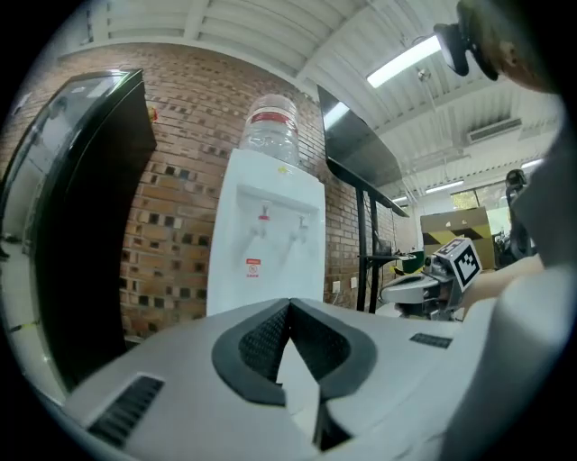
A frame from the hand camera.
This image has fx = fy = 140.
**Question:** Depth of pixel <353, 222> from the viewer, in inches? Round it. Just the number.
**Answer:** 51

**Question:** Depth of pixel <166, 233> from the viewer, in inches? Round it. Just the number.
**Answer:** 19

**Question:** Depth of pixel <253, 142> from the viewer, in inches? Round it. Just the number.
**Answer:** 16

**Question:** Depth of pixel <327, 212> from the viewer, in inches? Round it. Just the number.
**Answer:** 43

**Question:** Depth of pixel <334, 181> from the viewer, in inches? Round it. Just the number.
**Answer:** 48

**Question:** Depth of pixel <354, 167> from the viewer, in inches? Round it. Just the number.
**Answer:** 26

